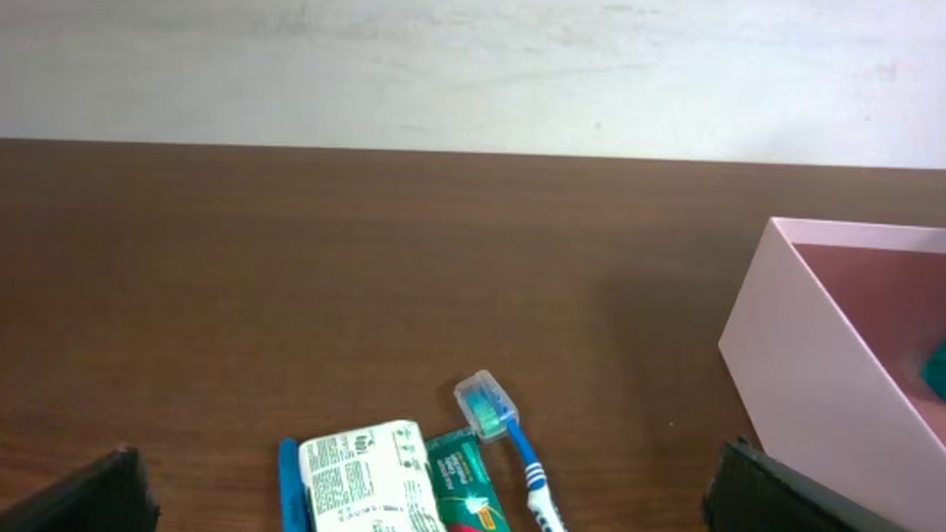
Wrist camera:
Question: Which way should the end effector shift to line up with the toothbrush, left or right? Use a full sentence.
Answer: To grasp the toothbrush, the jaws have to slide right.

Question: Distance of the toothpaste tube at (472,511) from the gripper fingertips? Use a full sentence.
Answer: Measured from the fingertips, the toothpaste tube at (472,511) is 16.9 cm away.

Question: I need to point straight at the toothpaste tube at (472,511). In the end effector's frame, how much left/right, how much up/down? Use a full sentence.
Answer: Aligning the claw with the toothpaste tube at (472,511) in the tool frame takes 1.6 cm to the right and 13.0 cm down.

